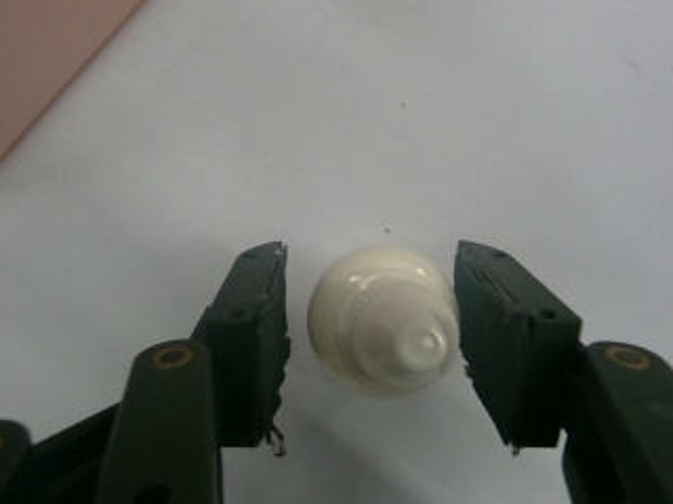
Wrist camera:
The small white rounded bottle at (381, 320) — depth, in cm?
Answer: 7.8
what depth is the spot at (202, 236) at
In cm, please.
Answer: 14.2
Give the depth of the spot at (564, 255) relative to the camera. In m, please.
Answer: 0.145
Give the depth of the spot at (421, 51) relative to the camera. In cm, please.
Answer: 14.8
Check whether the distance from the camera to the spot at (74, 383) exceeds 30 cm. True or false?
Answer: False
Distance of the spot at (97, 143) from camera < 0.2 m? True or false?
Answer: True
